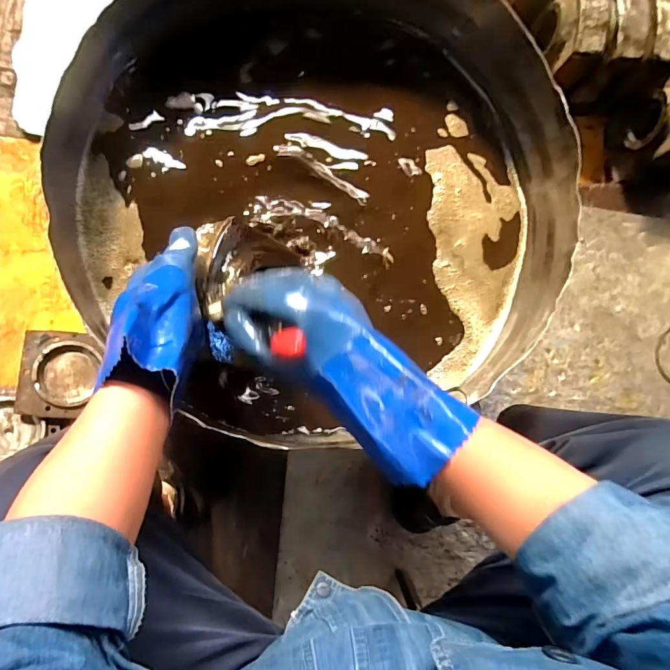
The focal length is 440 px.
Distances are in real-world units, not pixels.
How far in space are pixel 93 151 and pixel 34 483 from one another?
41.6 centimetres

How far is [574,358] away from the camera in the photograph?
968mm

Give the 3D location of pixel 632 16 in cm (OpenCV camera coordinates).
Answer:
(54.0, -58.0, 92.4)

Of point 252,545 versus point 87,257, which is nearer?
point 87,257

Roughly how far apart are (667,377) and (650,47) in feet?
2.09

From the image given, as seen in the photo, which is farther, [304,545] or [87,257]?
[304,545]

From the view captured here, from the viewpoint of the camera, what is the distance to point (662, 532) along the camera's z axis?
265 mm

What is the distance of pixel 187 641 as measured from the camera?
34.6cm

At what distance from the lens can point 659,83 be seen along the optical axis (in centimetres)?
95.1

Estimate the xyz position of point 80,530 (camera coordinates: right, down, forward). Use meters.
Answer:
(-0.165, 0.127, 0.262)

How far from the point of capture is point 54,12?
915mm

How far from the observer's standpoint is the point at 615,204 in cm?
103.7

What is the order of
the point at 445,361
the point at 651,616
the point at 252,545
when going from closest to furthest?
the point at 651,616, the point at 445,361, the point at 252,545

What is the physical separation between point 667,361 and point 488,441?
89.7cm

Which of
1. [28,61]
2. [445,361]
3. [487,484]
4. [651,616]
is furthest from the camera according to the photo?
[28,61]

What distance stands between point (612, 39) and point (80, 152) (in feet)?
3.14

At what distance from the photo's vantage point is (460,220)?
0.62 m

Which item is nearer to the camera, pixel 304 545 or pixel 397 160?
pixel 397 160

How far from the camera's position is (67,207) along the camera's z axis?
0.49 m

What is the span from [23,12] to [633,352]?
57.18 inches

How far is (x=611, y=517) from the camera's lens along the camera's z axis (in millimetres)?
275

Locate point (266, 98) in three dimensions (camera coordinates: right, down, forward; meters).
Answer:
(-0.095, -0.309, 0.606)

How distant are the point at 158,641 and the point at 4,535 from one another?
157mm
